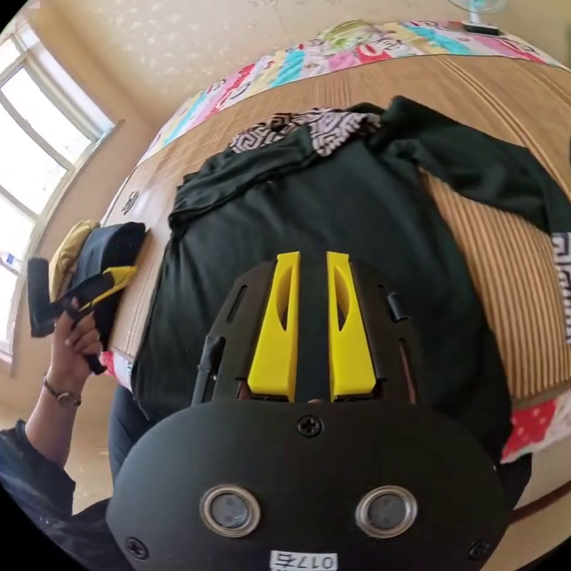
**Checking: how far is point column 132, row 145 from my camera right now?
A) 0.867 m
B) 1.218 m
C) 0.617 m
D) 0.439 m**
B) 1.218 m

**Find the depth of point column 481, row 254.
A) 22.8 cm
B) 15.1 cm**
B) 15.1 cm

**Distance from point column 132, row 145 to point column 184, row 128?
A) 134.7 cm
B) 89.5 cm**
B) 89.5 cm

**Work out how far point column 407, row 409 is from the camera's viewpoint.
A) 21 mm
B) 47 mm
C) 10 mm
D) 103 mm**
B) 47 mm

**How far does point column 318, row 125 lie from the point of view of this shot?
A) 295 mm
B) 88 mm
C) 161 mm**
A) 295 mm

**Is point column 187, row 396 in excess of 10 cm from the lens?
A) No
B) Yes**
B) Yes

